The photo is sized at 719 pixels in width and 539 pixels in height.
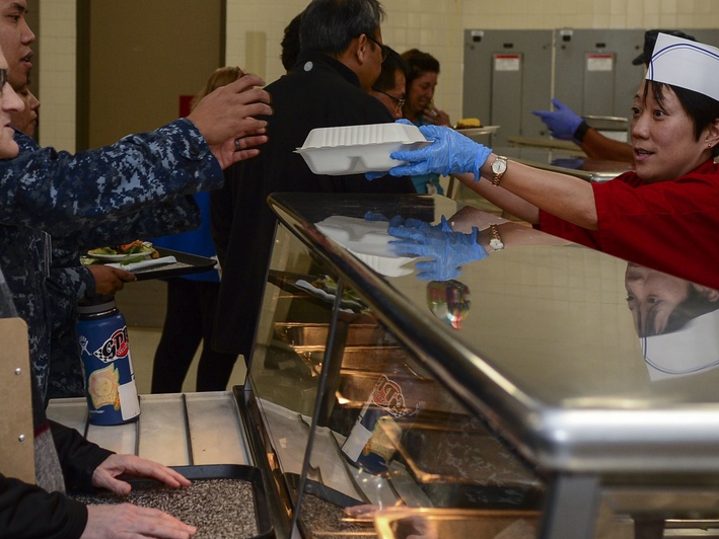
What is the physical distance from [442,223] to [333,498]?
0.51 m

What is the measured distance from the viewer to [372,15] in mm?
3100

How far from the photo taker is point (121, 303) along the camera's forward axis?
620 centimetres

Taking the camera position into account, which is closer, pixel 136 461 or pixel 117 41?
pixel 136 461

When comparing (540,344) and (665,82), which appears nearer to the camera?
(540,344)

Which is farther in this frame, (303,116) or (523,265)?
(303,116)

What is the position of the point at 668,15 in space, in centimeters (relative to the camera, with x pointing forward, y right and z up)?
(703, 222, 182)

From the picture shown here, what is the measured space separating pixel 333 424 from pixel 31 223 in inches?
26.0

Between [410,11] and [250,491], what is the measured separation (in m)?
6.05

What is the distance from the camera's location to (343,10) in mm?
3077

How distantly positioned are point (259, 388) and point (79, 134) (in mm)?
5538

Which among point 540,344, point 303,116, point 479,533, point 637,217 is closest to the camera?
point 540,344

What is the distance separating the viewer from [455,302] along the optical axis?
0.94 m

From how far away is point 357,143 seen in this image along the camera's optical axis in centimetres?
188

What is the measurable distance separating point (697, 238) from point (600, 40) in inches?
203

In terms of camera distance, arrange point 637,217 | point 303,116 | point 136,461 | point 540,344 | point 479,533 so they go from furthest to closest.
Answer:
point 303,116
point 637,217
point 136,461
point 479,533
point 540,344

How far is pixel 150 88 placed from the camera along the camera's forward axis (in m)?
7.14

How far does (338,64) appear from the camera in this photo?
10.0ft

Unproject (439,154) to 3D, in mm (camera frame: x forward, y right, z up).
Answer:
(2026, 166, 239)

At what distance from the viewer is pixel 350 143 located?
1.87m

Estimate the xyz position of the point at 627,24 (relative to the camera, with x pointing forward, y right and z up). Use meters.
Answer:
(7.07, 1.93, 1.77)

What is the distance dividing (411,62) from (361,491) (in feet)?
13.0

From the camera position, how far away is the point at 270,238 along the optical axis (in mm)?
2905
